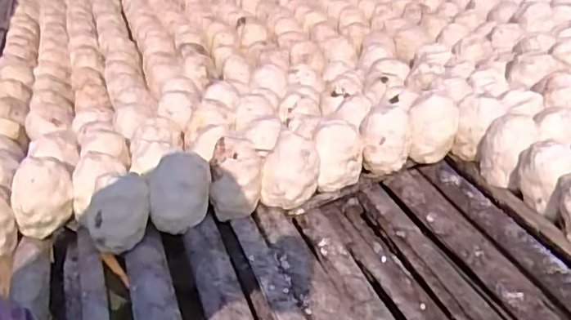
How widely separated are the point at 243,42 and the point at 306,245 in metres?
0.56

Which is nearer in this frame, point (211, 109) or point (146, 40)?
point (211, 109)

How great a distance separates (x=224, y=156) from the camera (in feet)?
2.53

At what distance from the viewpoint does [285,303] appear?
0.67 m

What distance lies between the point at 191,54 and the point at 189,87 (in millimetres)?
130

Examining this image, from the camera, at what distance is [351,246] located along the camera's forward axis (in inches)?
31.29

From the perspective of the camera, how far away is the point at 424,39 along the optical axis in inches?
43.67

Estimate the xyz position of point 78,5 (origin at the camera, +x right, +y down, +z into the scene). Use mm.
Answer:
(-517, -386, 1436)

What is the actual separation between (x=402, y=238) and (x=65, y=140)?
1.657 feet

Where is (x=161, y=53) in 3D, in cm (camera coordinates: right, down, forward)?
(-23.8, -20.5, 110.9)

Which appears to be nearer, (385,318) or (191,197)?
(385,318)

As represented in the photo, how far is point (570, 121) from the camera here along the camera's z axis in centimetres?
82.0

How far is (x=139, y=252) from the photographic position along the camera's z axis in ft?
2.47

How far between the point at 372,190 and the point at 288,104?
209 millimetres

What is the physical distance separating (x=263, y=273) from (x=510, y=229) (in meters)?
0.33

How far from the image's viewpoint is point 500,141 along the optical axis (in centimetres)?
81.4

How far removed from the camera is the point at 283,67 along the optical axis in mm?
1057

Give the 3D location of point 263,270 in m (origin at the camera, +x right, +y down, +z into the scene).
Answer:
(-0.028, 0.138, 0.717)

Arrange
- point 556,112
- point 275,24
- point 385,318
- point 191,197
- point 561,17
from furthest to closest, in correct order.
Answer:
1. point 275,24
2. point 561,17
3. point 556,112
4. point 191,197
5. point 385,318

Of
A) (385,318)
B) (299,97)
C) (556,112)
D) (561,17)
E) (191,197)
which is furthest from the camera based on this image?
(561,17)

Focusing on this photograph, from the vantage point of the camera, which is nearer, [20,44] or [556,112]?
[556,112]

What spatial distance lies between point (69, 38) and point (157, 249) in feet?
2.27

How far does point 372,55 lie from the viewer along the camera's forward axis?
108.4 centimetres
